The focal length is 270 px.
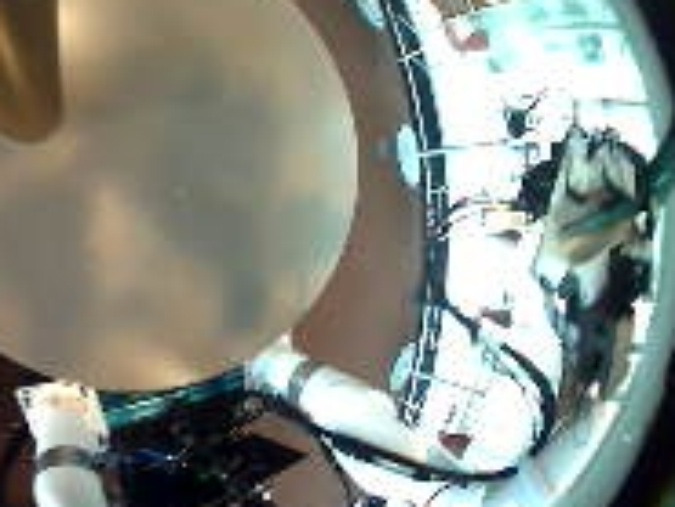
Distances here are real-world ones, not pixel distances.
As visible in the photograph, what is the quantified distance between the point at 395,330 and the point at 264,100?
2743mm

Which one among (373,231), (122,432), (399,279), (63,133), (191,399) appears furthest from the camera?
(399,279)

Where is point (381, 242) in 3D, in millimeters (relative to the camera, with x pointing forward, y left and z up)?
(2429, -367, 88)

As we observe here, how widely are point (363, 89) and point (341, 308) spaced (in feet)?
5.716

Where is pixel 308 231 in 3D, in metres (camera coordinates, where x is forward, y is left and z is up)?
(0.576, 0.058, 0.045)

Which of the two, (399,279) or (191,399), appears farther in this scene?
(399,279)

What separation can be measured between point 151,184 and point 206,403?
47.9 centimetres

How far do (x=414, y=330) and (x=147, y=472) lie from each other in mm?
3203

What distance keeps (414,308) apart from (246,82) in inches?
121.83

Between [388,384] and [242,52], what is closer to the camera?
[242,52]

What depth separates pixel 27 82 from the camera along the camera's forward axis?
0.287 ft

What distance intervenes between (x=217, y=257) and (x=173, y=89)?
0.283 metres

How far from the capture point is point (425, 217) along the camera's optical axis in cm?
324.2

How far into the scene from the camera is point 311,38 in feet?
1.836

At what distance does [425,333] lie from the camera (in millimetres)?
3356

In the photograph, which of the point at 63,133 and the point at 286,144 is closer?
the point at 63,133

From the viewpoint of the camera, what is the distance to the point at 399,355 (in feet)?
10.141

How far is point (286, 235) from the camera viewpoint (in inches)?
20.75

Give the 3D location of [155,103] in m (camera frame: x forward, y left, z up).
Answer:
(0.298, 0.244, 0.224)

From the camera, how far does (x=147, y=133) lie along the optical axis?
29.5 centimetres

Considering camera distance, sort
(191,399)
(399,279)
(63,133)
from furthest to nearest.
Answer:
(399,279)
(191,399)
(63,133)

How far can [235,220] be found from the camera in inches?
16.96

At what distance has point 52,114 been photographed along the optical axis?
0.163 m
